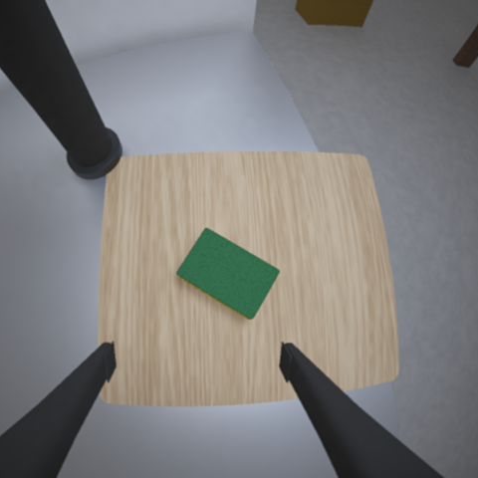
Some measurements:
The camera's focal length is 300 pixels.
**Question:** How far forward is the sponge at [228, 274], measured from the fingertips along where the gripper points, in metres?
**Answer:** 0.236 metres

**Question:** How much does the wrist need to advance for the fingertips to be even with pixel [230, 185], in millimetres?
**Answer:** 314 millimetres

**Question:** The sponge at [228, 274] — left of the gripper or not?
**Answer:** no

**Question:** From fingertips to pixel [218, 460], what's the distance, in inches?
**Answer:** 12.1 inches

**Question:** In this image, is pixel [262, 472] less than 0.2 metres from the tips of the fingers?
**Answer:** no

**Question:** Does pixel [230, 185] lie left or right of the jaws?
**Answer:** right

